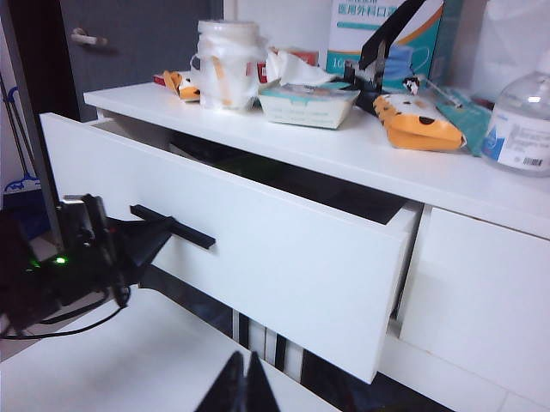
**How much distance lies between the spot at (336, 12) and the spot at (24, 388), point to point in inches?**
About 33.9 inches.

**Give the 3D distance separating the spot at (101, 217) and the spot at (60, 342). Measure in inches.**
About 12.2 inches.

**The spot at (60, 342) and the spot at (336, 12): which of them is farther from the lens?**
The spot at (336, 12).

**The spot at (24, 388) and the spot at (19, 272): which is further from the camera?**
The spot at (24, 388).

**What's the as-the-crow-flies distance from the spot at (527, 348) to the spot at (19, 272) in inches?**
About 19.5 inches.

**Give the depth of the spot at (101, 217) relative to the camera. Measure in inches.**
About 16.5 inches.

